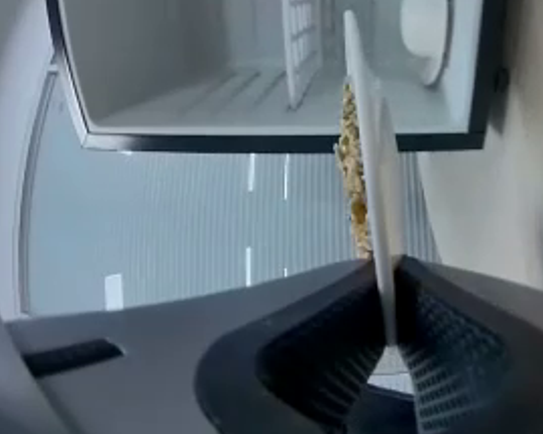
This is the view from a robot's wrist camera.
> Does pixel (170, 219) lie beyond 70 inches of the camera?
no
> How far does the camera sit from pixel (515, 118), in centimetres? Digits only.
21.9
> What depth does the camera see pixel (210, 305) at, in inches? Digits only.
3.5
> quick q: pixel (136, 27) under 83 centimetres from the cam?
yes
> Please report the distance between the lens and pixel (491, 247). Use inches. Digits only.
12.9
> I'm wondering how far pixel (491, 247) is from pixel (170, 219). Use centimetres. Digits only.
105.3
